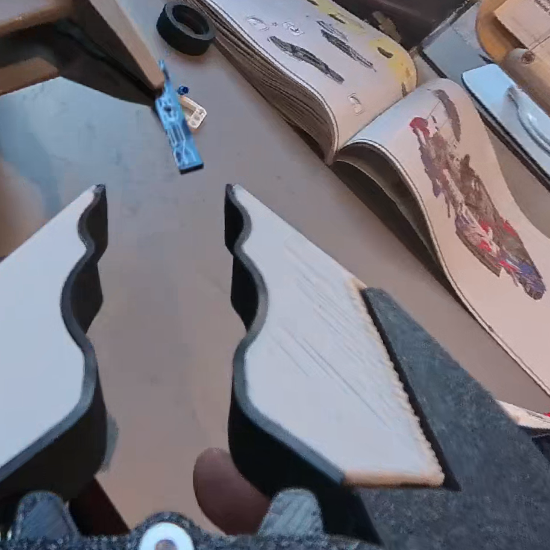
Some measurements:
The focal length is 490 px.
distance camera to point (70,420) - 2.6 in
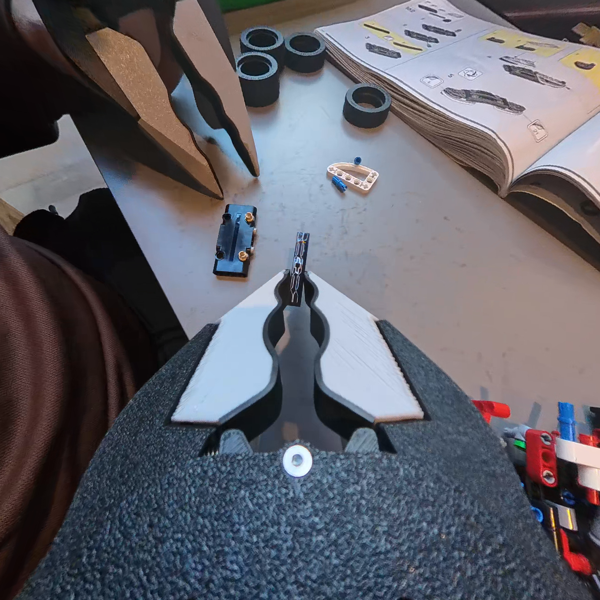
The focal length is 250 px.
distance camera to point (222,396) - 2.7 in
